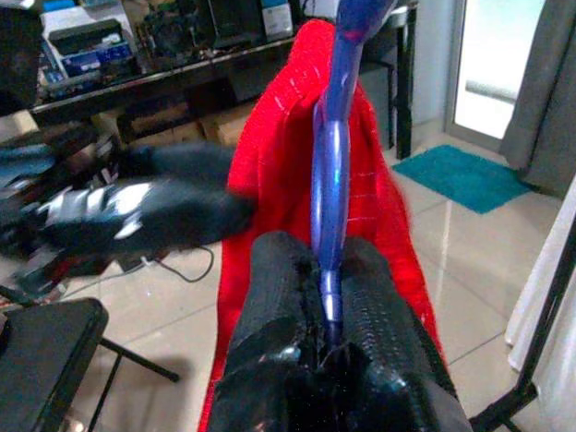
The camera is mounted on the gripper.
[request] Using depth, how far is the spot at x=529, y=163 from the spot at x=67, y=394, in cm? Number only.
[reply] 149.4
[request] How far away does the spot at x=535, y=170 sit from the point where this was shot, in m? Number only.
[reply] 1.271
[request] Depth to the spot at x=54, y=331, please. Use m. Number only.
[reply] 0.815
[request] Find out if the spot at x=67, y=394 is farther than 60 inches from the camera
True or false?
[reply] false
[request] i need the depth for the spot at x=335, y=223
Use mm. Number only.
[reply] 78
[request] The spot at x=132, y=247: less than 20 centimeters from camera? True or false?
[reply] true
